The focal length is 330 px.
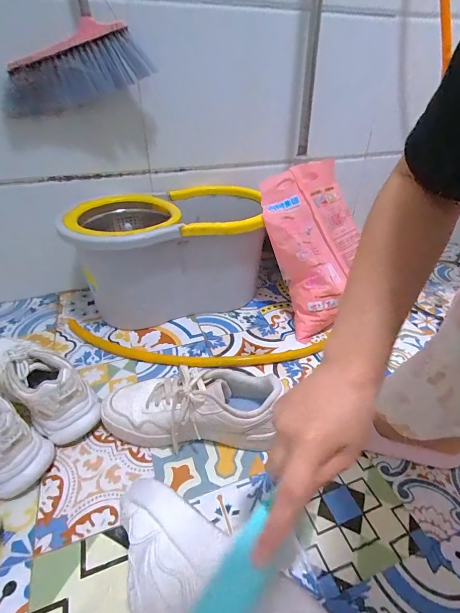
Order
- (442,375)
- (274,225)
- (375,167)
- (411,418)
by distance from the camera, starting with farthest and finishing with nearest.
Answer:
(375,167)
(274,225)
(411,418)
(442,375)

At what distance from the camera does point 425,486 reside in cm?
45.0

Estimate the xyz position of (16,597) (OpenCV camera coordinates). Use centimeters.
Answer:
(-23.1, 31.5, 35.9)

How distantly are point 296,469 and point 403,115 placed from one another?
1013 millimetres

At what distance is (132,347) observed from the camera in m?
0.685

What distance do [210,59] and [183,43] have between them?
76 millimetres

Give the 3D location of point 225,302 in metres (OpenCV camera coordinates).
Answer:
(-0.010, -0.009, 0.761)

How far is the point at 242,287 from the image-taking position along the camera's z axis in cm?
74.9

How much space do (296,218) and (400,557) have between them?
0.567 m

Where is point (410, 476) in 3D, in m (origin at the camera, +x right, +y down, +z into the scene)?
(0.251, 0.237, 0.460)

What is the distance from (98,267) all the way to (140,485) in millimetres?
385

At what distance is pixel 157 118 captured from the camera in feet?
2.306

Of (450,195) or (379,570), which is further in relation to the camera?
(379,570)

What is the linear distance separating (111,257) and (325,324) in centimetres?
43.6

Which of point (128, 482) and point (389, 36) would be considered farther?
point (389, 36)

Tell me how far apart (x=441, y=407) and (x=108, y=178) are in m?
0.731

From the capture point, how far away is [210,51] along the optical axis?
66.8 cm

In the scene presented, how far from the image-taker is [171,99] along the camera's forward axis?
693 millimetres

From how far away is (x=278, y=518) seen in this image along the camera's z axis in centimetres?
22.6

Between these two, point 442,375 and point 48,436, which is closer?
point 442,375

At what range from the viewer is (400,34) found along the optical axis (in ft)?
2.515

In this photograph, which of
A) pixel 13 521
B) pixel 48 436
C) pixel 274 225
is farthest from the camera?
pixel 274 225

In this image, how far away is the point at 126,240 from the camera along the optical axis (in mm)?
569
